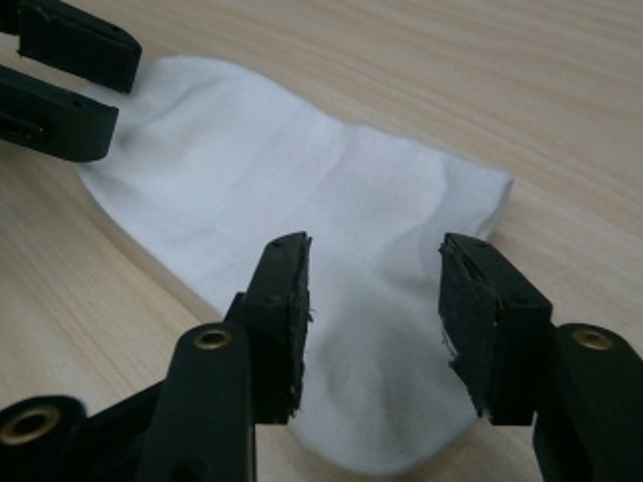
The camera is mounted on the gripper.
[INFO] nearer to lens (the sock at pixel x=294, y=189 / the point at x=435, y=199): The point at x=435, y=199
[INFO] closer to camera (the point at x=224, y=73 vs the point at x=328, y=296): The point at x=328, y=296
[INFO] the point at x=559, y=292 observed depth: 125 millimetres
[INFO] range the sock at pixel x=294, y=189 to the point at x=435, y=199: 49 millimetres
